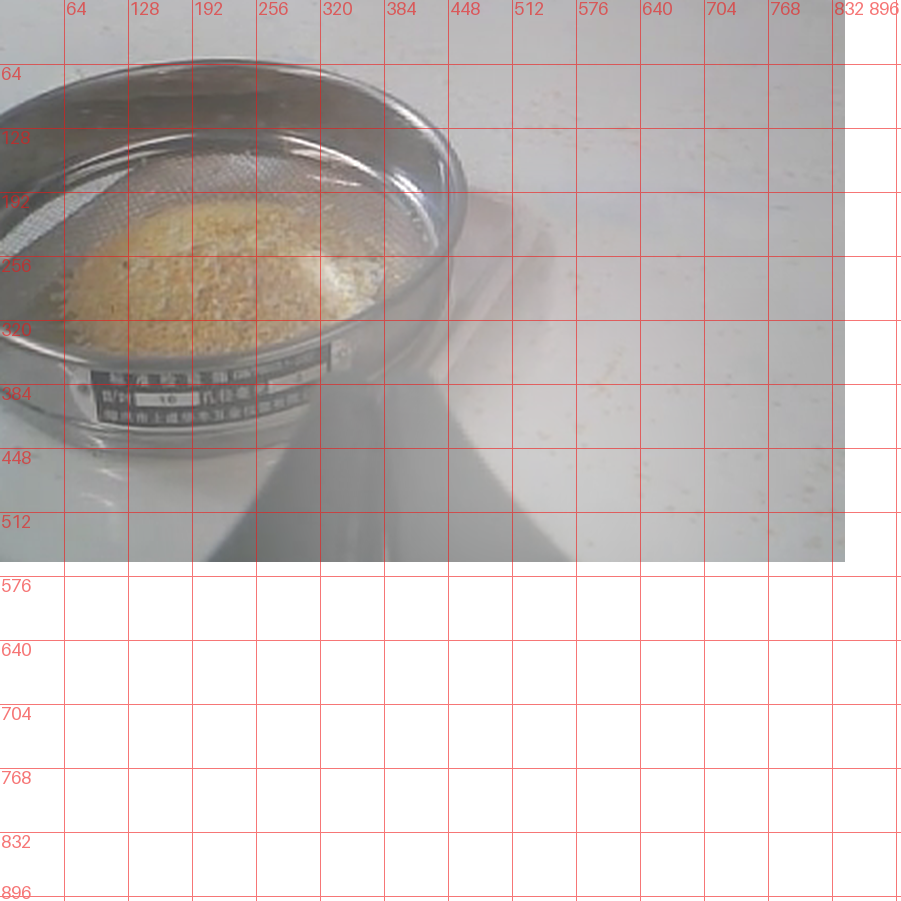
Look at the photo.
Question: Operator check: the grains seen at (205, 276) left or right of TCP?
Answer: left

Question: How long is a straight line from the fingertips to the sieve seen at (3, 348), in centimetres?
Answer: 24.2

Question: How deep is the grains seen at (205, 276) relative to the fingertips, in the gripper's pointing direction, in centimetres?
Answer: 28.9

